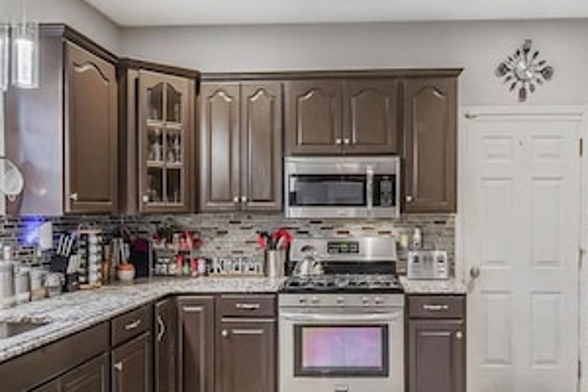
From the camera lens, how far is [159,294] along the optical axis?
328cm

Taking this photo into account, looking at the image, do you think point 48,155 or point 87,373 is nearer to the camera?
point 87,373

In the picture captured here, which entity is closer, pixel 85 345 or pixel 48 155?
pixel 85 345

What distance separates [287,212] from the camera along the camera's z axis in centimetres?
372

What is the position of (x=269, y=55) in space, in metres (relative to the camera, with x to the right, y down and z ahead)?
(-0.16, -1.06, 4.08)

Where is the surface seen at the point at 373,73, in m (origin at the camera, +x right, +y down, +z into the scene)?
(0.56, -0.84, 3.64)

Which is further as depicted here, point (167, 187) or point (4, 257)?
point (167, 187)

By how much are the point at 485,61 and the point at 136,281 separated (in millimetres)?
2958

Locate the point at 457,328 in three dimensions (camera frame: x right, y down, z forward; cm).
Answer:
(103, 83, 323)

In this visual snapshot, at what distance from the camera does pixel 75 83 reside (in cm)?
315

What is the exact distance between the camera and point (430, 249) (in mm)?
3834

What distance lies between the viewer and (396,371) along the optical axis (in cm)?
322

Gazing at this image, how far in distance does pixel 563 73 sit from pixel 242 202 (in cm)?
252

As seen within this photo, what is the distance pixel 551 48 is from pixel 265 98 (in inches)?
83.5

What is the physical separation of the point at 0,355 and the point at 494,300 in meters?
3.09

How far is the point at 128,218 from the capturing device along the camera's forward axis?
4.17m

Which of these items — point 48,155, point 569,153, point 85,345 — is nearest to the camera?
point 85,345

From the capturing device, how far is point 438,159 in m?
3.59

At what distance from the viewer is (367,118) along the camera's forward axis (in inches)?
144

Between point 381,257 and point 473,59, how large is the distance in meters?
1.62

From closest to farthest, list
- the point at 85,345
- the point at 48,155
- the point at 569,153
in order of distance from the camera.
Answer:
the point at 85,345 → the point at 48,155 → the point at 569,153

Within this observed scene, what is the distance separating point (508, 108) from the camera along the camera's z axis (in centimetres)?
376

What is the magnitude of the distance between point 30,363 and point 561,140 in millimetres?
3502
